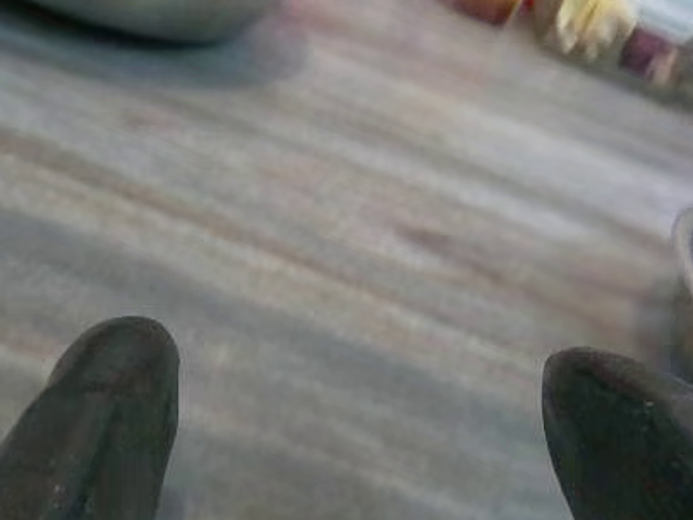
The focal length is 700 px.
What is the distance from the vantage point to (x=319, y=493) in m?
0.123

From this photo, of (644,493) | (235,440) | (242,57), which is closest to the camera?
(644,493)

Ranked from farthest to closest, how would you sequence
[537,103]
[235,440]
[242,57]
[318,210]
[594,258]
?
1. [537,103]
2. [242,57]
3. [594,258]
4. [318,210]
5. [235,440]

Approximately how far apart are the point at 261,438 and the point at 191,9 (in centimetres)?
15.8

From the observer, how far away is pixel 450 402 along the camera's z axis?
0.510 feet

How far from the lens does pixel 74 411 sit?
7.1 centimetres

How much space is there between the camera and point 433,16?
17.33 inches

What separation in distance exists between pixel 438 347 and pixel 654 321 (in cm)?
8.6

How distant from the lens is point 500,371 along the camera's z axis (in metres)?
0.172

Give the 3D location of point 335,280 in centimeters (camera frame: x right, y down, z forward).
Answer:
(-0.3, 0.5, 17.9)

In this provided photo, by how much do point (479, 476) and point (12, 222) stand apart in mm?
115

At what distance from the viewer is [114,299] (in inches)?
5.71

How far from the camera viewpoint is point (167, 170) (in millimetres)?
193

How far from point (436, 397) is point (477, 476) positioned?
0.021 meters

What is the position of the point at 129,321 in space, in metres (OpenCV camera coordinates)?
(-0.033, 0.009, 0.104)

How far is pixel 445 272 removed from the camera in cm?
20.1

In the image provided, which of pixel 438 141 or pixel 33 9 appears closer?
pixel 33 9

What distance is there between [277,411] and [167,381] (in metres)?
0.041

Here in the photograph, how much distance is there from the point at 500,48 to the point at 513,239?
23.7cm

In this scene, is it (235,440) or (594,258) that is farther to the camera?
(594,258)

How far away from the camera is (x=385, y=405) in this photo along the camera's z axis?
147 millimetres

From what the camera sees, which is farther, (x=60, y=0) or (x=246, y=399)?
(x=60, y=0)

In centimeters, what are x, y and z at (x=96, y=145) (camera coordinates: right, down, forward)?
(-6.8, -3.1, 19.0)
